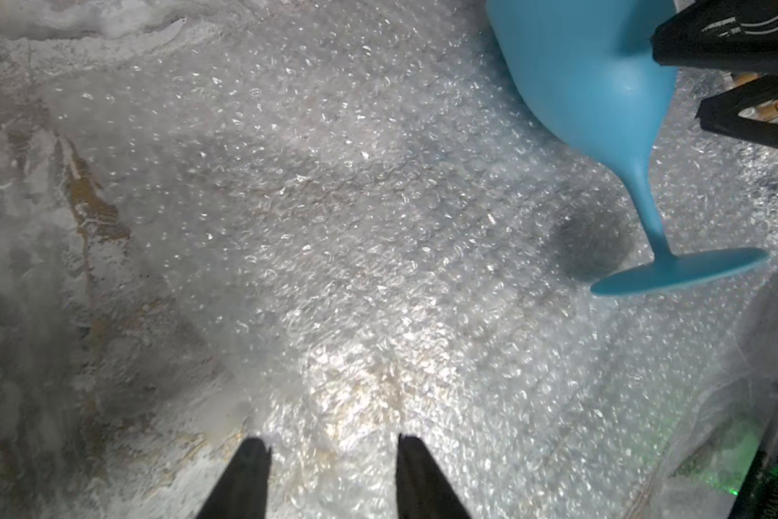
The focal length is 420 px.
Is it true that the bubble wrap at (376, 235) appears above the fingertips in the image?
yes
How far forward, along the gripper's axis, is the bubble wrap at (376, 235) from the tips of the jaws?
4.9 in
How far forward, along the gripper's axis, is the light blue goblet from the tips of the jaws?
6.6 in
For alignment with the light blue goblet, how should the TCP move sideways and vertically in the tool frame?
4.6 in to the right, 3.6 in up
